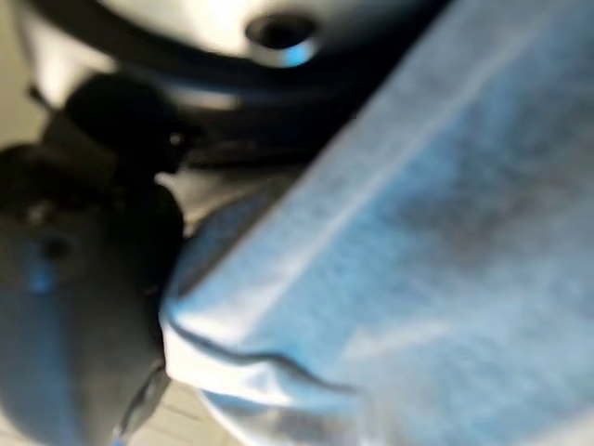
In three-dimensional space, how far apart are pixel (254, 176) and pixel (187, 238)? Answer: 2.2cm
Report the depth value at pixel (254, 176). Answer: 6.7cm
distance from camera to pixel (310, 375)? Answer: 6.2cm
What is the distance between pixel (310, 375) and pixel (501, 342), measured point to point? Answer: 3.9cm
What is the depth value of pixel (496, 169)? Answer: 5.0cm
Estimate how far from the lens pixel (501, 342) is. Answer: 5.4cm
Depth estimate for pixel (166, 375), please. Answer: 7.7cm
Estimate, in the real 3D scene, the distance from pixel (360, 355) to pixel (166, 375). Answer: 5.3cm
